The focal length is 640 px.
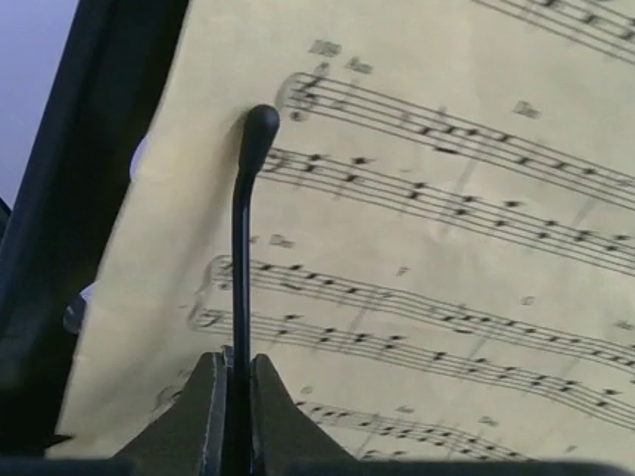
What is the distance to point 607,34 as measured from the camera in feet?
0.418

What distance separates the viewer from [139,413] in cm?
14.7

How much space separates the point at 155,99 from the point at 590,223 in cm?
10.0

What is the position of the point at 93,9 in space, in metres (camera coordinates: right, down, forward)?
(-0.032, -0.033, 0.090)

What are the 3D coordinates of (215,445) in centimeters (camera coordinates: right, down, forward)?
(-1.4, 2.9, 8.6)

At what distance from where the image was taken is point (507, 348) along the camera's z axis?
0.540ft

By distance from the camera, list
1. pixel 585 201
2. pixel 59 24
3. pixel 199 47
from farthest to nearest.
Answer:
pixel 59 24 > pixel 585 201 > pixel 199 47

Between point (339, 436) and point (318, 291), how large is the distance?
0.158 ft

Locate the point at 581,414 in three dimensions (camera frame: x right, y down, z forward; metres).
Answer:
(0.072, 0.049, 0.180)

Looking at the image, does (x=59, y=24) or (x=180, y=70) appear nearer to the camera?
(x=180, y=70)

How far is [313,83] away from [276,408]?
0.180 ft

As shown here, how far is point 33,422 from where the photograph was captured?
5.84 inches

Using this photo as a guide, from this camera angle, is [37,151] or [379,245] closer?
[37,151]

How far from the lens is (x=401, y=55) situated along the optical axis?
115 mm

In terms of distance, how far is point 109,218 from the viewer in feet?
0.389

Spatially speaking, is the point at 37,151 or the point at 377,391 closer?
the point at 37,151

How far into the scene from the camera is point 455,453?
17.9 centimetres

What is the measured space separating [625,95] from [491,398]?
0.082 meters

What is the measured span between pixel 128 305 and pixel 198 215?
0.025 meters

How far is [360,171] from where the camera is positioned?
0.409ft

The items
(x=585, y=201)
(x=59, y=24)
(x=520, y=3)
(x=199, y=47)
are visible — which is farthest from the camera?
(x=59, y=24)

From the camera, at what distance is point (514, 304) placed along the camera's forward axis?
0.516 ft
